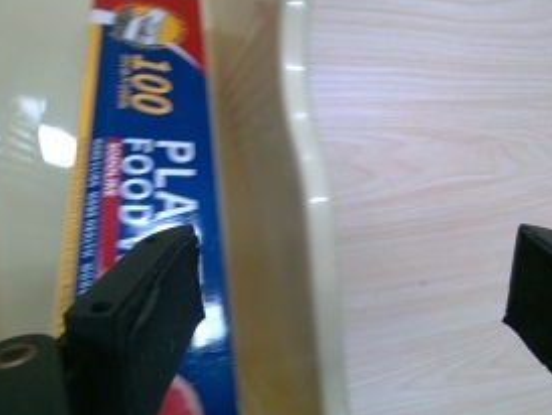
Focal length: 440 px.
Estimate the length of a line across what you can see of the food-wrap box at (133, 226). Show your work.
Actual size ≈ 5.0 cm
Opposite edges: (68, 233), (219, 218)
Size in the image = √((219 − 68)² + (233 − 218)²) = 152 px
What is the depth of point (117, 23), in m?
0.202
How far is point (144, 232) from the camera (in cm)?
15.2
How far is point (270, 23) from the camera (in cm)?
16.0
